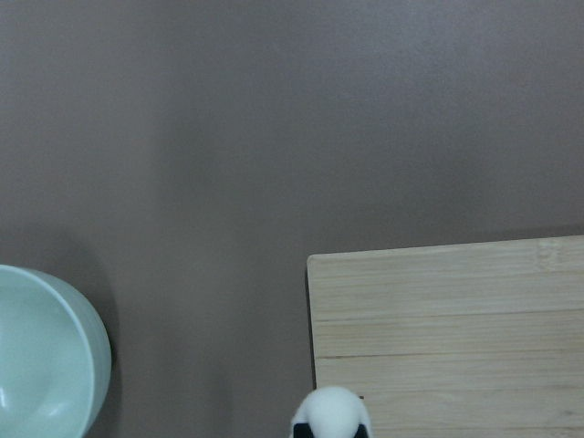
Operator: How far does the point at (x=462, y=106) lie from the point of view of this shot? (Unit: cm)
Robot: About 27.2cm.
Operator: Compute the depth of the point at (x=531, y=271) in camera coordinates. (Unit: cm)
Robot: About 25.5cm.
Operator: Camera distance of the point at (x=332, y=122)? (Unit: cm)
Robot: About 28.4cm.
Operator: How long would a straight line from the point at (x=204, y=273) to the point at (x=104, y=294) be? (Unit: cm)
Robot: About 7.8cm.
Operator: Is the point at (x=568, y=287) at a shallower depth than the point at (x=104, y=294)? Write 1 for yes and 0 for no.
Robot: 1
